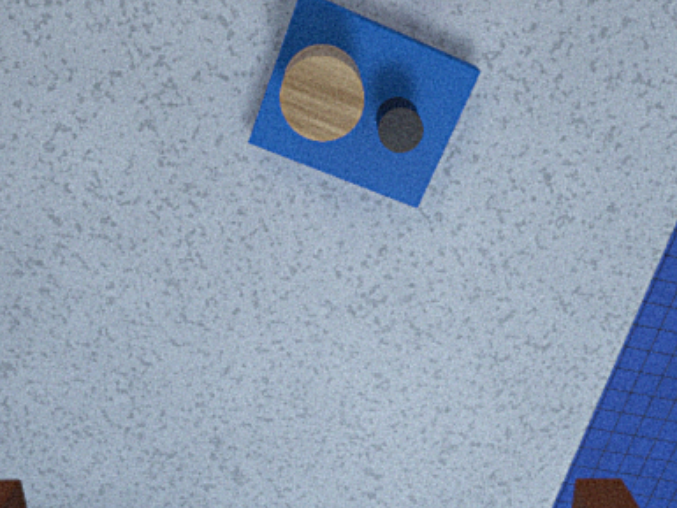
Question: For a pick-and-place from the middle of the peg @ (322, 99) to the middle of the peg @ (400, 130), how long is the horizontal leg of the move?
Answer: 1.6 inches

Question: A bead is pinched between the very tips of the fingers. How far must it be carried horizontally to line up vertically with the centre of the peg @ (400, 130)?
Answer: 1.6 inches

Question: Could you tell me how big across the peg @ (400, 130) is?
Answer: 0.8 inches

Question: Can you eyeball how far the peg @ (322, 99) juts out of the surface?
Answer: 1.2 inches

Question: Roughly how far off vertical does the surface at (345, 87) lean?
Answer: 90 degrees

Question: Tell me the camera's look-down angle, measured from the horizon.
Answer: 67 degrees

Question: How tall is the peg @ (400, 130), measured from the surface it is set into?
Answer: 0.9 inches

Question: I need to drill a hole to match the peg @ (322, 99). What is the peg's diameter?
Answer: 1.5 inches

